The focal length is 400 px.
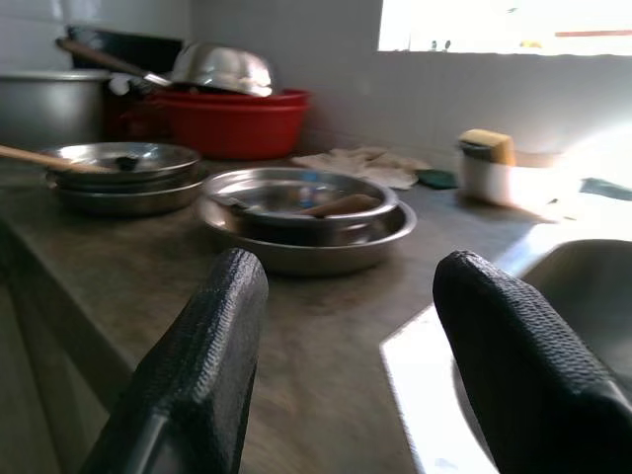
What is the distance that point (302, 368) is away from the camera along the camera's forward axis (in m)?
0.206

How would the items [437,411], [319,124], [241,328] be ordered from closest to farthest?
[241,328]
[437,411]
[319,124]

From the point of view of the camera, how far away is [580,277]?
431 mm

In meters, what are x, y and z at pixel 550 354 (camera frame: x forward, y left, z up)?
(0.061, -0.035, -0.019)

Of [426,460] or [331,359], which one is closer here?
[426,460]

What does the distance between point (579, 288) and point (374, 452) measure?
378 mm

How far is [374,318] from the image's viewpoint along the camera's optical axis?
0.836 feet

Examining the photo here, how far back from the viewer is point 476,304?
0.265 ft

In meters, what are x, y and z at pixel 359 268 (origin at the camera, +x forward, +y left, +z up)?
(0.308, -0.032, -0.028)

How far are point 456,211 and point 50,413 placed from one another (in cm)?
58.1

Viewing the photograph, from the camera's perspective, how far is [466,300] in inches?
3.38

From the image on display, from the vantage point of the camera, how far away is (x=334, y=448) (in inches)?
6.40

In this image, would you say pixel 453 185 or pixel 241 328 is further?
pixel 453 185

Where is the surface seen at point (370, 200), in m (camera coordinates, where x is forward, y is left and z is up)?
(0.339, -0.044, 0.026)

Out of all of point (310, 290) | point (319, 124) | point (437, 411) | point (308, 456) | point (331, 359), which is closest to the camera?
point (308, 456)

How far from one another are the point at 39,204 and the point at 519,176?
1.769 ft

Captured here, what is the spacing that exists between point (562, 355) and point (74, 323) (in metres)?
0.281

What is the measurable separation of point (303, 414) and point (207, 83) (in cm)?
58.1

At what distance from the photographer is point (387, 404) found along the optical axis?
0.187m

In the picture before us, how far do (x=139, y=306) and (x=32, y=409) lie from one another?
0.399 metres

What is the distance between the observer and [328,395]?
0.190 m

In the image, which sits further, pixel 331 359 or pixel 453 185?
pixel 453 185

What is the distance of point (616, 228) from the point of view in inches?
18.05
